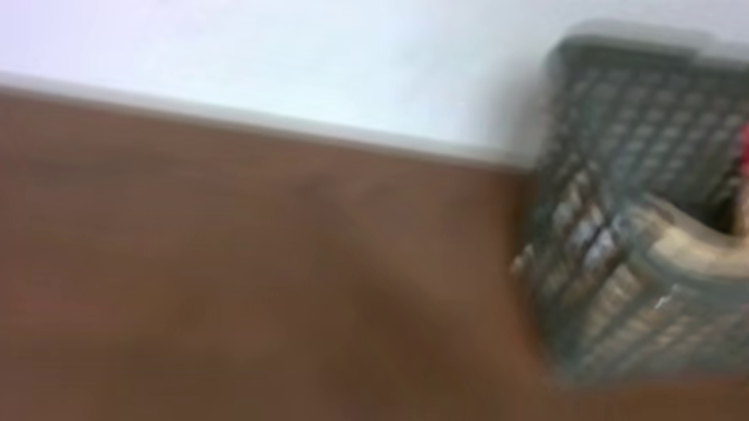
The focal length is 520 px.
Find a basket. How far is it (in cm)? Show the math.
Pixel: (656, 105)
Endpoints: (730, 64), (730, 371)
Span in the image = 371 - 64 = 307 px
Real span ~ 34.9 cm
Depth = focal length * real span / span in the image = 520 * 34.9 / 307 = 59.1 cm
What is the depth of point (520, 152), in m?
0.774
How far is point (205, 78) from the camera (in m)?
0.664
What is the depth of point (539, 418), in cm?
56.4
